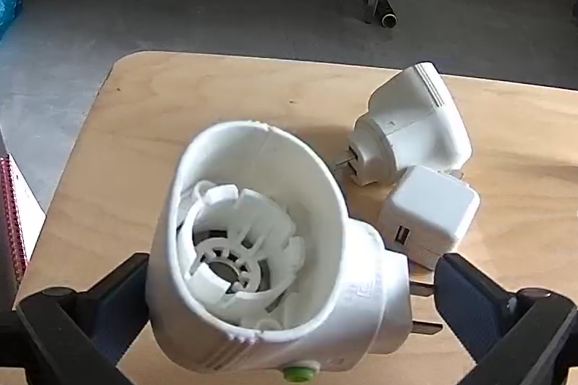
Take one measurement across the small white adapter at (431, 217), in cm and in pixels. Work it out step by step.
Real size ≈ 3.8 cm
Opposite edges: (389, 194), (464, 235)
Size in the image = √((464 - 389)² + (235 - 194)²) = 85 px
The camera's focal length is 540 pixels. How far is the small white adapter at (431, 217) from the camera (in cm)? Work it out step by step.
Depth = focal length · real size / size in the image = 540 · 3.8 / 85 = 24.1 cm
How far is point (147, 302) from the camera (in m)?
0.119
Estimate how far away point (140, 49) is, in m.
1.038
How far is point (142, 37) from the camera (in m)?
1.076
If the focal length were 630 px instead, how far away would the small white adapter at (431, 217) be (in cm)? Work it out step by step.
Depth = focal length · real size / size in the image = 630 · 3.8 / 85 = 28.2 cm
